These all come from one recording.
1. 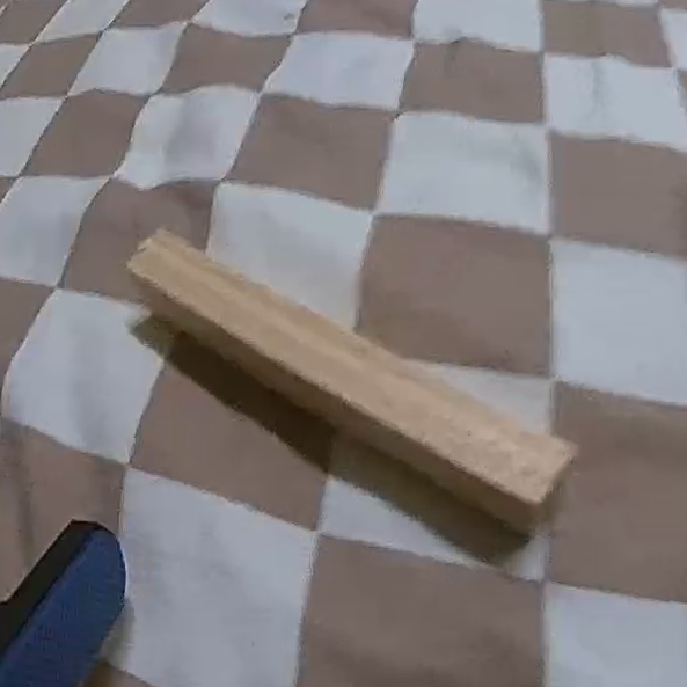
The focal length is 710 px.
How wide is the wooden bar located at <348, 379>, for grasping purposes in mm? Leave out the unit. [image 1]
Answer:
17
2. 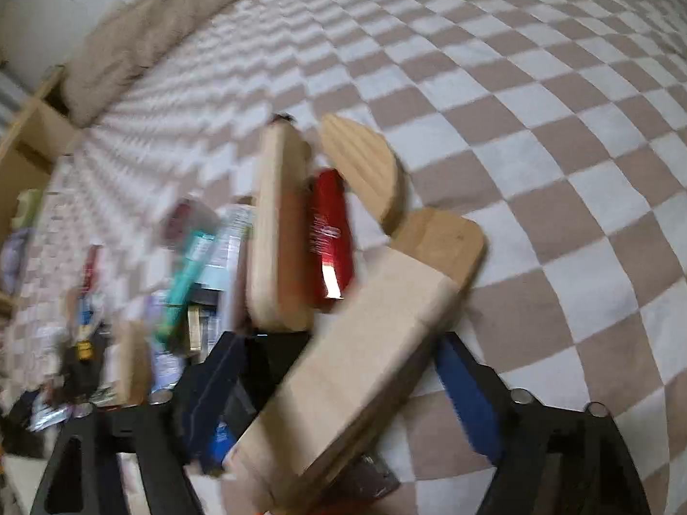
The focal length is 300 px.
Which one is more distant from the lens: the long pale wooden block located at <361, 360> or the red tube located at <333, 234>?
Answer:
red tube
